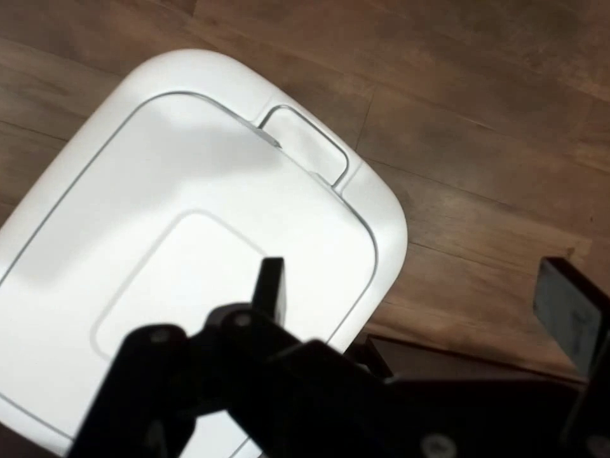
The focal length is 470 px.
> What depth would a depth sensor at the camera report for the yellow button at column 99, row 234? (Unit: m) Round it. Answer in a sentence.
I can't see the yellow button here.
> depth from camera for the lid at column 222, row 178
(Unit: m) Round it. Tell me briefly.
0.41 m or so.
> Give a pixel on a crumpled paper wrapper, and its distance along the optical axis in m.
I don't see a crumpled paper wrapper.
> Is the width of the small rectangular button above 0.05 m? (yes/no)
no
